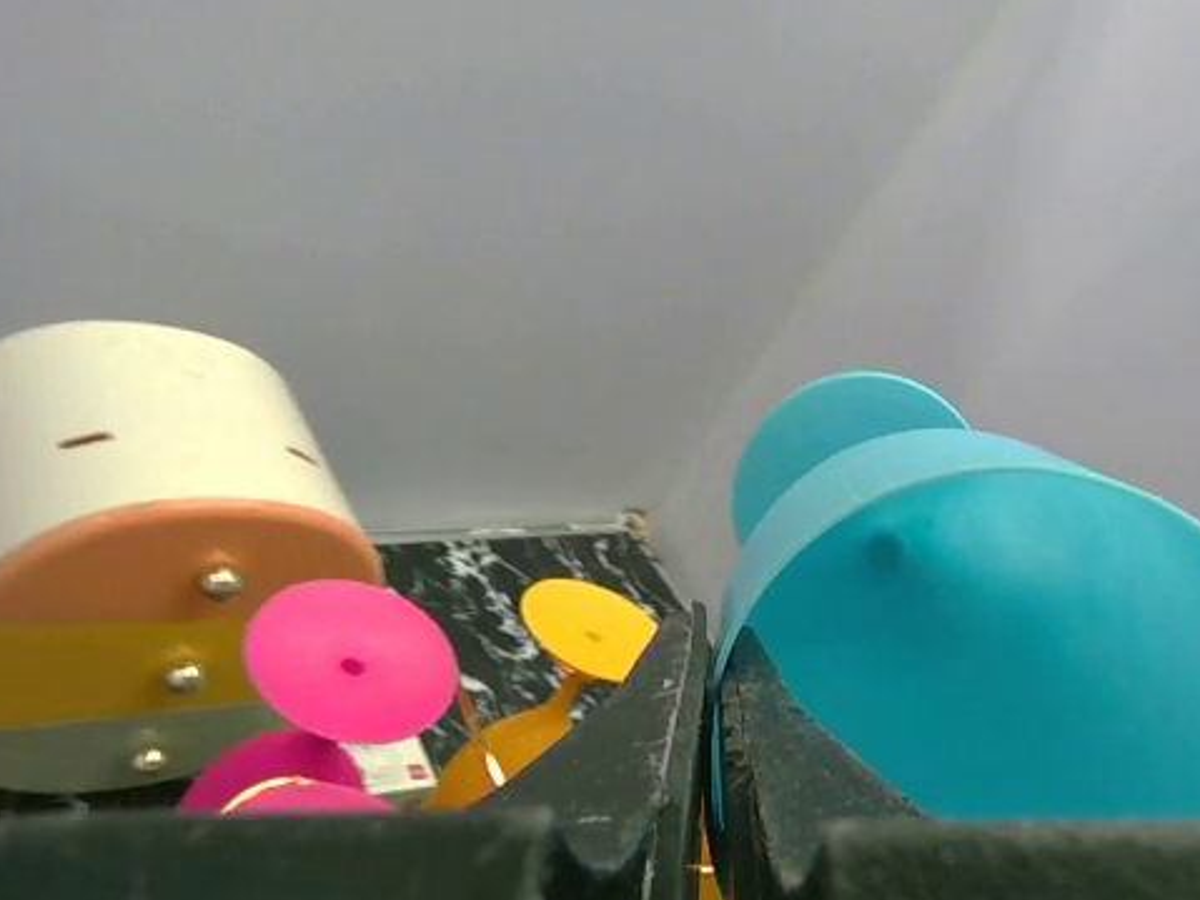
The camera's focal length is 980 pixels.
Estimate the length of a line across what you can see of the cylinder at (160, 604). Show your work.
Real span ≈ 27.1 cm
Endpoints: (160, 327), (160, 778)
Span in pixels = 778 - 327 = 451 px
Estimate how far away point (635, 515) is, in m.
1.208
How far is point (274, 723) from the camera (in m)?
0.634
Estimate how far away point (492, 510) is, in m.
1.038
